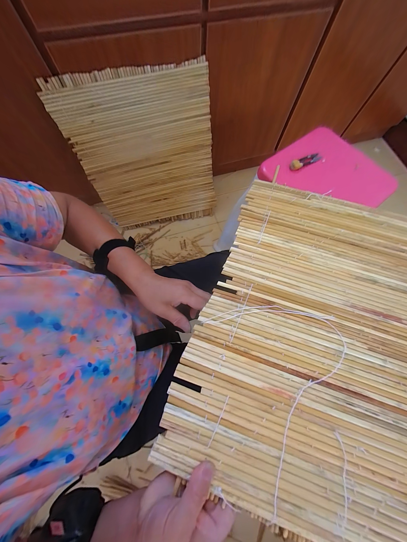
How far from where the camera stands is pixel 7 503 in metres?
0.158

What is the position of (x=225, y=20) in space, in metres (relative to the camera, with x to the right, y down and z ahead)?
(0.056, -0.625, 0.472)

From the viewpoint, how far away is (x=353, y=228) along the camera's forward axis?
1.000 ft

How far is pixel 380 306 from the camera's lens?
0.258 metres

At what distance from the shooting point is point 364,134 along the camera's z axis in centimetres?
107.2

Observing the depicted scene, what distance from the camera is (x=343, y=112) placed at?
88.0 cm

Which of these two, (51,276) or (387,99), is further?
(387,99)

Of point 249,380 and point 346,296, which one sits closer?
point 249,380

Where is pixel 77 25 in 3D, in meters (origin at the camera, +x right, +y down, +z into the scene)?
(-0.270, -0.524, 0.404)

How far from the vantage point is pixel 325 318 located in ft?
0.825

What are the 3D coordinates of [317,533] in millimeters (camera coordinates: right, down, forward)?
(109, 250, 180)

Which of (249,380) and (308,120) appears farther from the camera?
(308,120)

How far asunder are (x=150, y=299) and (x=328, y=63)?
3.504ft

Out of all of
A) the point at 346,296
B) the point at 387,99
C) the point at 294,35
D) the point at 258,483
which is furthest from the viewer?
the point at 387,99

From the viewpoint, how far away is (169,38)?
0.467m

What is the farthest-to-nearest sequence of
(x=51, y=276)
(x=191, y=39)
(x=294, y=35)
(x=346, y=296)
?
(x=294, y=35) → (x=191, y=39) → (x=346, y=296) → (x=51, y=276)

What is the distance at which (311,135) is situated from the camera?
0.493 metres

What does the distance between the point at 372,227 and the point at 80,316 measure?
45.8 centimetres

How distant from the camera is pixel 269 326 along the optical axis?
9.75 inches

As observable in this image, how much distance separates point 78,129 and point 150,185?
26.0 cm

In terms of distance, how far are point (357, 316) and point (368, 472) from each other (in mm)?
162

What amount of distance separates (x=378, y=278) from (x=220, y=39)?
2.304ft

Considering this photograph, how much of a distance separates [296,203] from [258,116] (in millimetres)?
646
